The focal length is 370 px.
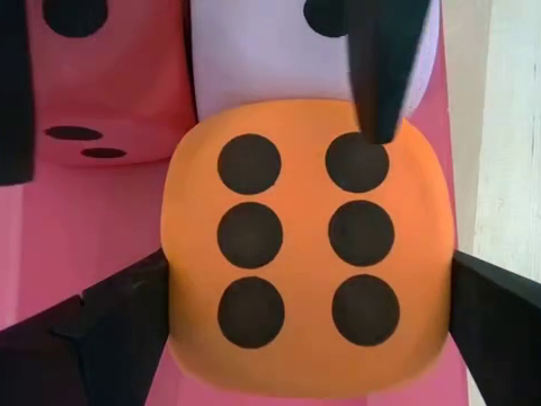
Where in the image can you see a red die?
(108, 78)

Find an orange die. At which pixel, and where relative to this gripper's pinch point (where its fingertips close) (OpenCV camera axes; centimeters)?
[303, 226], offset (-0.2, -1.2, -0.7)

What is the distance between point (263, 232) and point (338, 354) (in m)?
0.039

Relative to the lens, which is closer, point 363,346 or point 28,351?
point 28,351

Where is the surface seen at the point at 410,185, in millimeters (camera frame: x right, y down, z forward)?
(40, -5, 104)

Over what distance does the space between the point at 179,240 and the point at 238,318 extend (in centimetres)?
2.6

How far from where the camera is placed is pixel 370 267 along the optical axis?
0.101 meters

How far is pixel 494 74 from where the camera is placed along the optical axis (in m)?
0.206

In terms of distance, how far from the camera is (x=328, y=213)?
0.103 meters

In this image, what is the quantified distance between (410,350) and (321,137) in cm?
6.4

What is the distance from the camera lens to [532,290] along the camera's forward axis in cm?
7.5

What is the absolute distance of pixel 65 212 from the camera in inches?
6.81

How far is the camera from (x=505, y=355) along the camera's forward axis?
0.077 meters

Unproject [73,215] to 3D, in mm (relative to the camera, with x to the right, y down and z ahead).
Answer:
(-93, 6, 173)

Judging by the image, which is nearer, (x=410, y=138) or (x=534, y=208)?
(x=410, y=138)

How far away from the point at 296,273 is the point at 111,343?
4.9 centimetres

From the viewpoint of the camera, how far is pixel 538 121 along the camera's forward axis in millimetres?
206

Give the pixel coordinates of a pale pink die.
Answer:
(253, 45)

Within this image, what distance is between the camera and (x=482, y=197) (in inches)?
7.76

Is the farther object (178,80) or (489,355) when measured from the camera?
(178,80)
